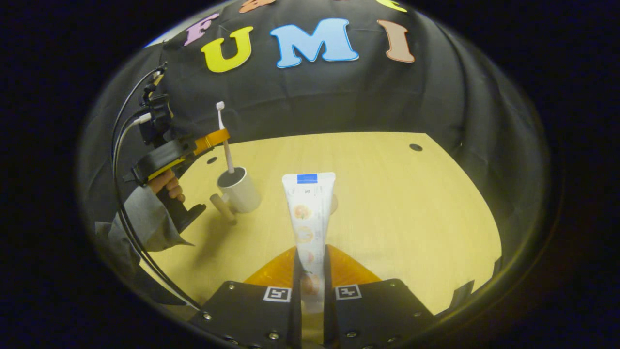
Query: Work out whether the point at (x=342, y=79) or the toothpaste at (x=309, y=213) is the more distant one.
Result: the point at (x=342, y=79)
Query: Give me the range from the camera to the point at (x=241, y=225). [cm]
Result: 31.9 cm
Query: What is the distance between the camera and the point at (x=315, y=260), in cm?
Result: 11.8 cm
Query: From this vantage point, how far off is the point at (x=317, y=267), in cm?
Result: 11.9 cm
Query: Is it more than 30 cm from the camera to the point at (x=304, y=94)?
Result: yes
